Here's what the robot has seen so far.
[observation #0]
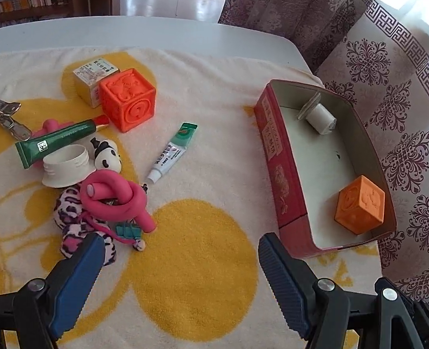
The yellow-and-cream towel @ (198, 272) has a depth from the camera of 23.9 centimetres.
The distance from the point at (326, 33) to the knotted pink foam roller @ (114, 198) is 79.8 centimetres.
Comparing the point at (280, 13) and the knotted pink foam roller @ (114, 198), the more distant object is the point at (280, 13).
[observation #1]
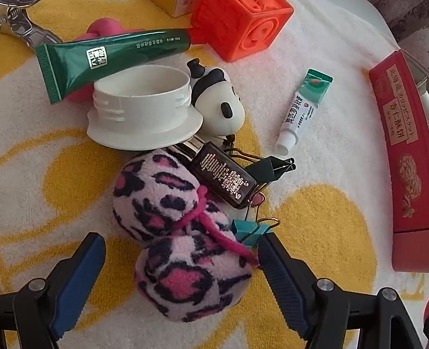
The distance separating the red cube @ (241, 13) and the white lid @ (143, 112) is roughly 9.7 centimetres.
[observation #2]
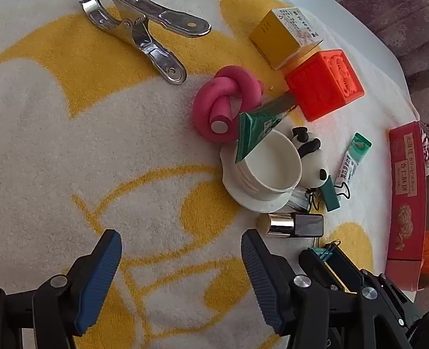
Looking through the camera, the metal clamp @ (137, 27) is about 15.0 centimetres away.
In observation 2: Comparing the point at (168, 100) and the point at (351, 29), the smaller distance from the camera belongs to the point at (168, 100).
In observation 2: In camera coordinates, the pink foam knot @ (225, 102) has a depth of 16.5 centimetres.
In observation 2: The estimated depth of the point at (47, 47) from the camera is 13.7 centimetres.
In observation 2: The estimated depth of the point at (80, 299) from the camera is 6.5 centimetres.
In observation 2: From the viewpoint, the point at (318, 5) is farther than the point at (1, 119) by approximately 19.4 centimetres.
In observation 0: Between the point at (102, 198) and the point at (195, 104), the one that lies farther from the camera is the point at (195, 104).
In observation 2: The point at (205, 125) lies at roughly 16.5 centimetres from the camera.
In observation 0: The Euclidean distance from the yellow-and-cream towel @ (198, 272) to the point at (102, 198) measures 12.2 centimetres.
